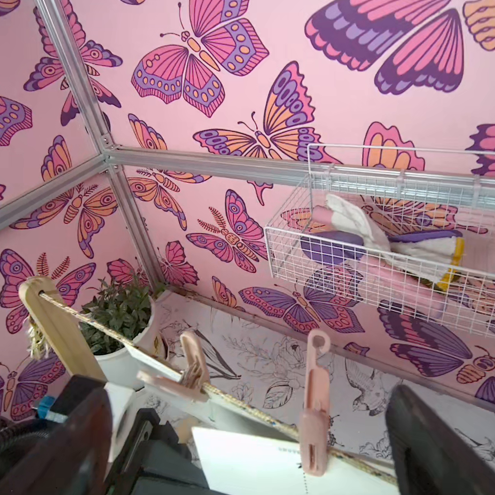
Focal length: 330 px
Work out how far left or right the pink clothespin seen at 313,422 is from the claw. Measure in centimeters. Right: 3.3cm.
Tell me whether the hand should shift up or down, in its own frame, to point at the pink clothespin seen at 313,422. Down.
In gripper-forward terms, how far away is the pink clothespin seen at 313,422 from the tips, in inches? 1.8in.
